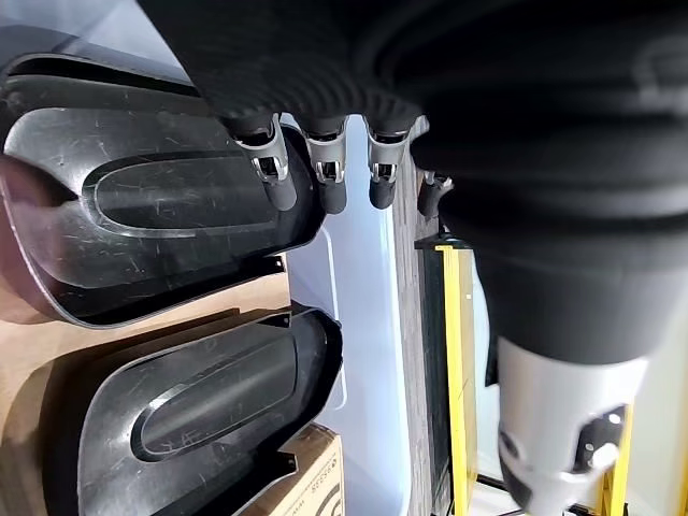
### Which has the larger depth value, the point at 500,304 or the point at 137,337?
The point at 137,337

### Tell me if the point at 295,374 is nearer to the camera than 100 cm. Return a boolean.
True

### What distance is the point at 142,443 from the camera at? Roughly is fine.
Roughly 25 cm

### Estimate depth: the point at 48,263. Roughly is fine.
Roughly 20 cm

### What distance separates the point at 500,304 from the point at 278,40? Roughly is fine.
Roughly 6 cm

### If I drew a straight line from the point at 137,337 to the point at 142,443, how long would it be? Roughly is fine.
Roughly 8 cm

